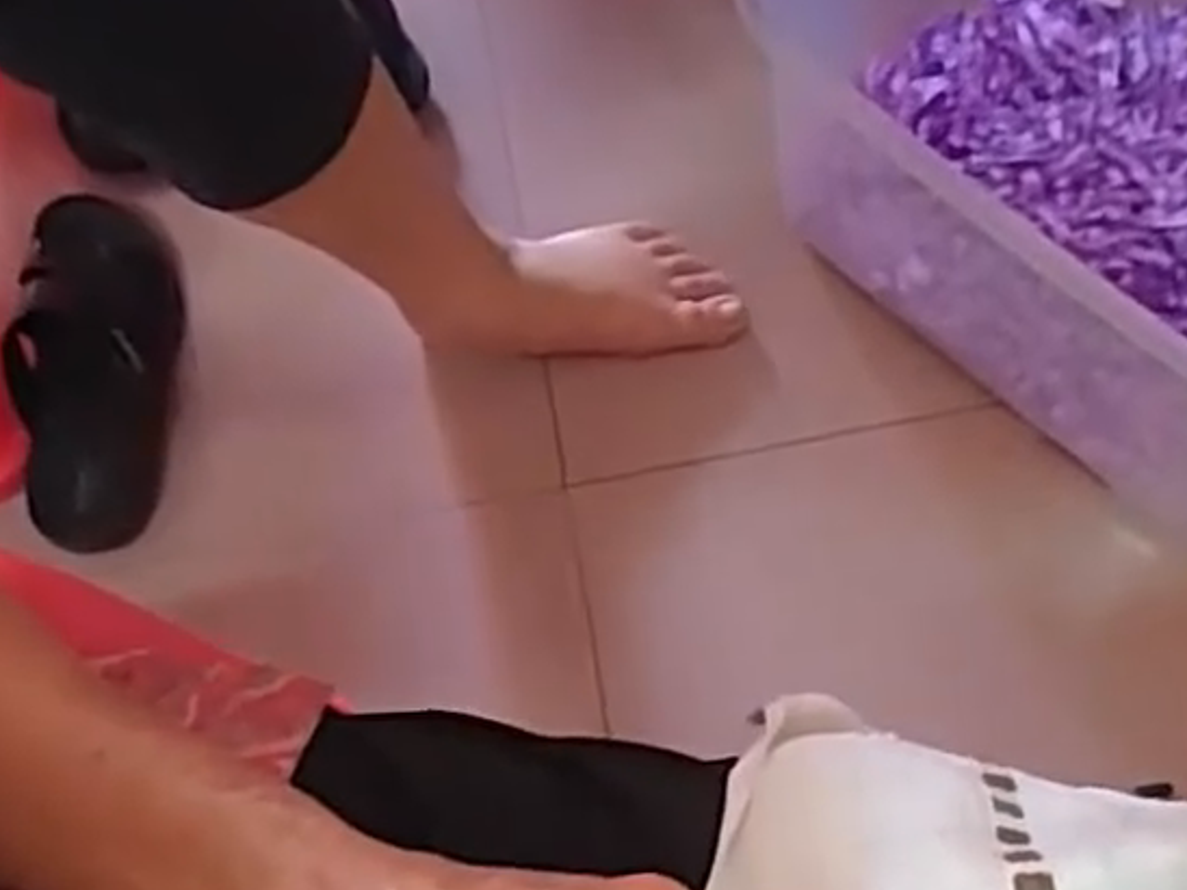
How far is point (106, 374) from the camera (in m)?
0.922
